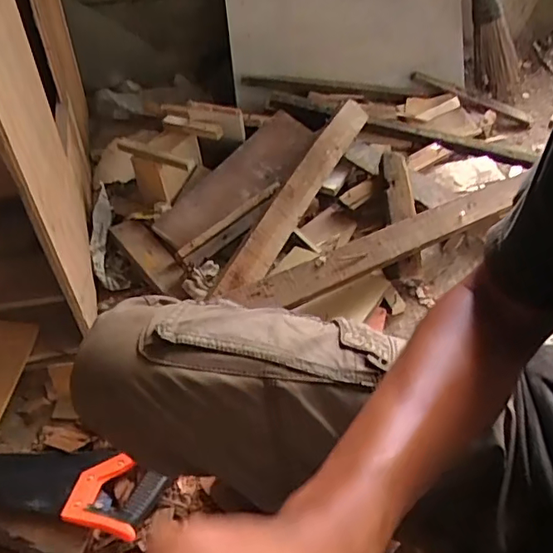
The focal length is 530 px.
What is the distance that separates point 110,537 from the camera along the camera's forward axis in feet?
2.252

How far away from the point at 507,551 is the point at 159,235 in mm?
779

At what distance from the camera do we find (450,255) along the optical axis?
1.067m

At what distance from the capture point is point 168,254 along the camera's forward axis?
990 millimetres

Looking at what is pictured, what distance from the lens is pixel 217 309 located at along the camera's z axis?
45.8cm

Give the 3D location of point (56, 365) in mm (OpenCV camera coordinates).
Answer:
(-337, 137, 811)

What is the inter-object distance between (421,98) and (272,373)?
1.130 metres

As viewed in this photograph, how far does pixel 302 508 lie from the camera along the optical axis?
26.0 cm

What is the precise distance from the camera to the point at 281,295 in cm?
85.3

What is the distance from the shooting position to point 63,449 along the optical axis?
0.763 m

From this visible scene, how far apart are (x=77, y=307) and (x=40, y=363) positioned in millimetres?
142

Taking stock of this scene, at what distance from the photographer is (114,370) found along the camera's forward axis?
402 millimetres

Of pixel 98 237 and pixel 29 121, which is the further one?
pixel 98 237

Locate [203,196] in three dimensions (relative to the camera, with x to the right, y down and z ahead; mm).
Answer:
(-145, -159, 1053)

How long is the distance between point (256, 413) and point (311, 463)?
6.6cm

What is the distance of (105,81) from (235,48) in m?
0.432

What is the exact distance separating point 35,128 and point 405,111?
0.875 meters

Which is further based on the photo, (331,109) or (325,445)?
(331,109)

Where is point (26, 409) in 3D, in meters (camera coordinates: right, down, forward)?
(-0.393, 0.209, 0.830)

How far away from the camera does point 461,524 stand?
467 millimetres

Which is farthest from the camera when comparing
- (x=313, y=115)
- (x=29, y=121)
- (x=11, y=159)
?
(x=313, y=115)

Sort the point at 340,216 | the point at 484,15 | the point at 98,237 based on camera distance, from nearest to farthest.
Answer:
the point at 98,237
the point at 340,216
the point at 484,15

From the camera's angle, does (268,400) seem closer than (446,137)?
Yes
